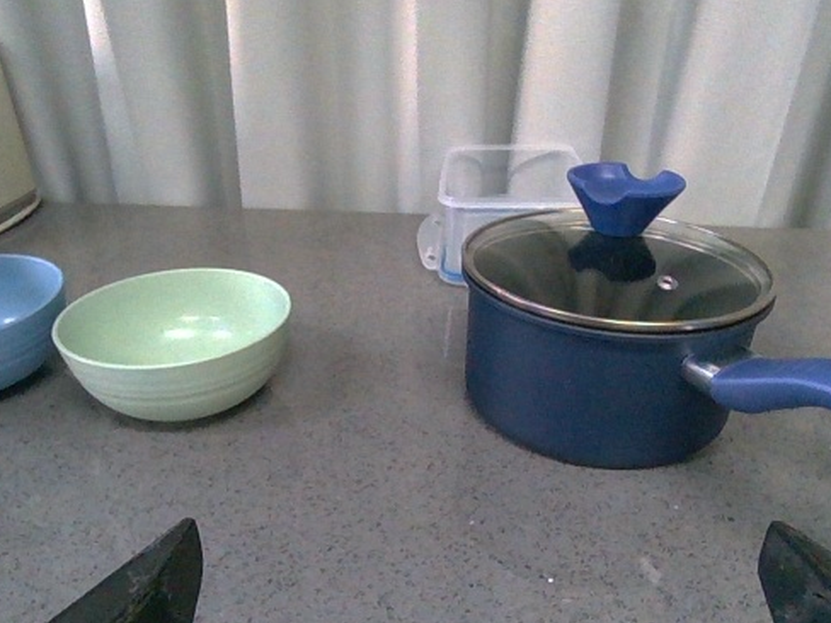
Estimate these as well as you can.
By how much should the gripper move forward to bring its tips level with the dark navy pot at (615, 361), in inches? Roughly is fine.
8 inches
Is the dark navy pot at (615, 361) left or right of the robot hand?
right
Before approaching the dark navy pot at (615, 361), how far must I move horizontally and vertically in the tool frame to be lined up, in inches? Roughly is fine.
right by 3 inches and down by 3 inches
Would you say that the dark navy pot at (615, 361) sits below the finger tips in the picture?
no
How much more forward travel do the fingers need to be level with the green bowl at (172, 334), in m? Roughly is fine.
0.34 metres
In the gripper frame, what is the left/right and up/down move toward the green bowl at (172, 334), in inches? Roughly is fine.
left by 7 inches and down by 5 inches
